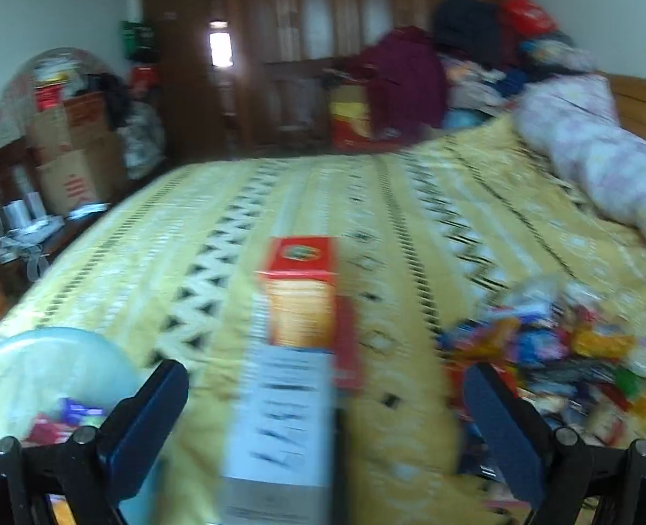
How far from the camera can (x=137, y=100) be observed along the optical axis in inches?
70.12

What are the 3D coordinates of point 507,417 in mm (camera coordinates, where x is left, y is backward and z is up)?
(-49, -70, -40)

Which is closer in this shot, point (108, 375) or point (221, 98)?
point (108, 375)

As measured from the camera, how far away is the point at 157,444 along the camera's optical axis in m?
0.07

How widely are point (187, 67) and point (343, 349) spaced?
247.2 centimetres

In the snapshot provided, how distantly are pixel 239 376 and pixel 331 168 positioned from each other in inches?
33.06

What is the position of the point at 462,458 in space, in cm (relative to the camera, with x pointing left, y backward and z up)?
(-14.4, -27.1, -19.9)

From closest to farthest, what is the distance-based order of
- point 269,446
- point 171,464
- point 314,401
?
point 269,446 → point 314,401 → point 171,464

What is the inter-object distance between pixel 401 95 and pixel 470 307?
4.184ft

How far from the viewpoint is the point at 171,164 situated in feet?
6.67

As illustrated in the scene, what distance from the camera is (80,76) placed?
1.20 meters

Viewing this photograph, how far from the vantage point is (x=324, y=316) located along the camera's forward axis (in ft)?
1.14

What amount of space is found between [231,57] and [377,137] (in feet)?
3.56

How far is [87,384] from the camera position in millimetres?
347

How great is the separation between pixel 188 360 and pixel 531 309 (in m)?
0.49

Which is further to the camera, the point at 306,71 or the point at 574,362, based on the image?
the point at 306,71

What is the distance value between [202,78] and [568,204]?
7.689ft

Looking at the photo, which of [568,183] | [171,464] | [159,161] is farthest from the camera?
[159,161]

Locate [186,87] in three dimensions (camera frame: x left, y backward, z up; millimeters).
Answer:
(1028, -2094, 1346)

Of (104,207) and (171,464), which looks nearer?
(171,464)

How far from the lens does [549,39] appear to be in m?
1.03

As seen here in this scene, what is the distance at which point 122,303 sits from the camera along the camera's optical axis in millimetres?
510

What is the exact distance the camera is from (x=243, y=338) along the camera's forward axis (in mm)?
448
